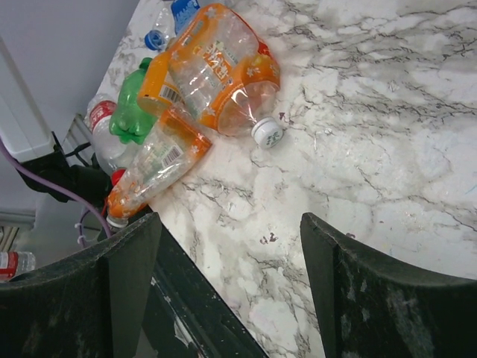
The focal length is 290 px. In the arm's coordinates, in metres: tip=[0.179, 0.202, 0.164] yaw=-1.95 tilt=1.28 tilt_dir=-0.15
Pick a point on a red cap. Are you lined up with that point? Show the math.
Red cap: at (116, 175)
Spot straight below the gripper: (337, 245)
Gap right in the picture: about -0.312 m
Gap up in the picture: about 0.127 m
Picture right, in the arm's axes = (cos(yaw), sin(yaw)) = (cos(-1.95), sin(-1.95)) = (-0.370, -0.929)
Picture up, in the arm's axes = (-sin(yaw), cos(yaw)) = (0.929, -0.370)
Move = gap right * picture right + gap up * picture up = -0.312 * (-0.370, -0.929) + 0.127 * (0.929, -0.370) = (0.233, 0.243) m
Goal = tip + move = (0.179, 0.202) + (0.233, 0.243) = (0.412, 0.445) m
Distance to move = sqrt(0.233^2 + 0.243^2) = 0.337 m
Lined up (within 0.02 m)? 0.337 >= 0.02, so no
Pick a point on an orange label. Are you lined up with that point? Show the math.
Orange label: at (199, 42)
Spot straight below the gripper: (337, 245)
Gap right in the picture: about -0.121 m
Gap up in the picture: about 0.256 m
Picture right, in the arm's axes = (cos(yaw), sin(yaw)) = (cos(-1.95), sin(-1.95)) = (-0.370, -0.929)
Picture up, in the arm's axes = (-sin(yaw), cos(yaw)) = (0.929, -0.370)
Move = gap right * picture right + gap up * picture up = -0.121 * (-0.370, -0.929) + 0.256 * (0.929, -0.370) = (0.283, 0.018) m
Goal = tip + move = (0.179, 0.202) + (0.283, 0.018) = (0.462, 0.220) m
Distance to move = sqrt(0.283^2 + 0.018^2) = 0.284 m
Lined up (within 0.02 m)? 0.284 >= 0.02, so no
